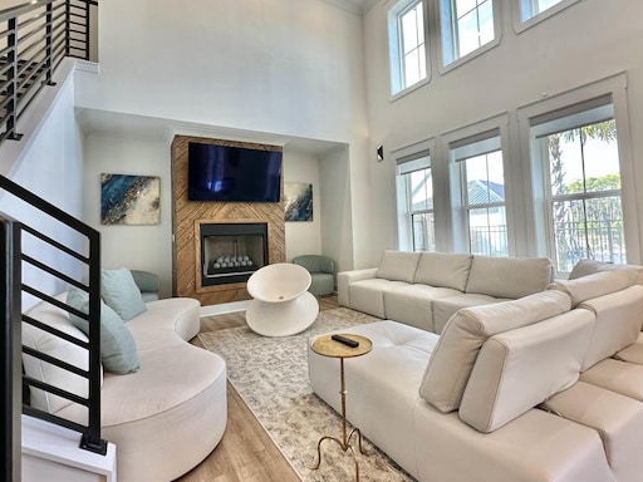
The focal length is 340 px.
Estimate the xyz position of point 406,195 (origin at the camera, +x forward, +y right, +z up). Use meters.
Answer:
(5.69, 1.43, 0.79)

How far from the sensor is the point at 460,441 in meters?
1.40

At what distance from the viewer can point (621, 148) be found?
3055mm

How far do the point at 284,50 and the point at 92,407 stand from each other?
214 inches

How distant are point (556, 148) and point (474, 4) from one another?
2340 mm

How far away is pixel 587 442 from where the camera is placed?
4.21 ft

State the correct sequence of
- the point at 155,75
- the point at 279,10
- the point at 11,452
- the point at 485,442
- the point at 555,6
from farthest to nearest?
1. the point at 279,10
2. the point at 155,75
3. the point at 555,6
4. the point at 485,442
5. the point at 11,452

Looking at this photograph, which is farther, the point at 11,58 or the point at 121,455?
the point at 11,58

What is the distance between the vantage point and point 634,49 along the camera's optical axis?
289 centimetres

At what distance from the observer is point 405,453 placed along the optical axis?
5.57 feet

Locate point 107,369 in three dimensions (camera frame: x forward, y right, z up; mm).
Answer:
(1900, -1154, -685)

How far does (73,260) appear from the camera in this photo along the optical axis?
4.07 meters

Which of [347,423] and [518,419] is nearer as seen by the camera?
[518,419]

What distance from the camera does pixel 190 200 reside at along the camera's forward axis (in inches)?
190

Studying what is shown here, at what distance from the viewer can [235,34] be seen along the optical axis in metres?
4.95

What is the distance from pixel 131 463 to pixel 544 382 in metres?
1.86

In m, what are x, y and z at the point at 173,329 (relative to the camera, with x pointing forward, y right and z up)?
(2.94, -1.24, -0.73)

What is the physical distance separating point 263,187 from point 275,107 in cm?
127

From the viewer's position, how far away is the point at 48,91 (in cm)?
307

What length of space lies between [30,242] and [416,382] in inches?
111

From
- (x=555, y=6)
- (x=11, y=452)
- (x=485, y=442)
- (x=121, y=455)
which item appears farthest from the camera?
(x=555, y=6)

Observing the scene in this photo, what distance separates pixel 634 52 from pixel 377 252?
4130mm

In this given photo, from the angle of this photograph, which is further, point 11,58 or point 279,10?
point 279,10
